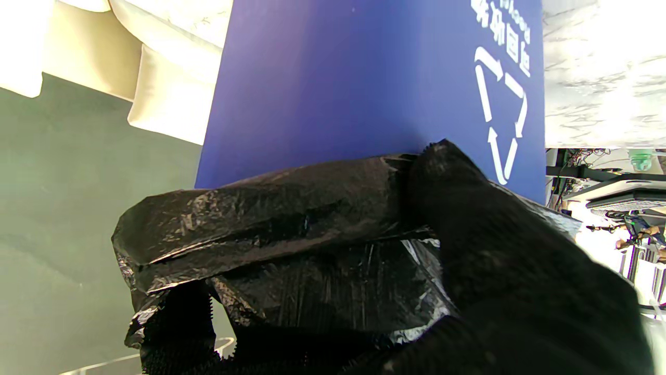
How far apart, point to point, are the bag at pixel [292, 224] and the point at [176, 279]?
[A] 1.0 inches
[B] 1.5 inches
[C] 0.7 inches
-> [B] 1.5 inches
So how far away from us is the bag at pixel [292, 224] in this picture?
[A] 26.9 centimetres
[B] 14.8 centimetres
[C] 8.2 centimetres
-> [C] 8.2 centimetres
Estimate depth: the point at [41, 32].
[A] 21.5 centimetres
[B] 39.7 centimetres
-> [B] 39.7 centimetres
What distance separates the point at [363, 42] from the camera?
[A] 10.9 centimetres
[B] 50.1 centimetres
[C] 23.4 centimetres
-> [A] 10.9 centimetres
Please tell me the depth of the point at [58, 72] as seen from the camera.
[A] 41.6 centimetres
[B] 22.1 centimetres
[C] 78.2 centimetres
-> [A] 41.6 centimetres
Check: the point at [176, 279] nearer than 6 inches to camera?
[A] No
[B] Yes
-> [B] Yes
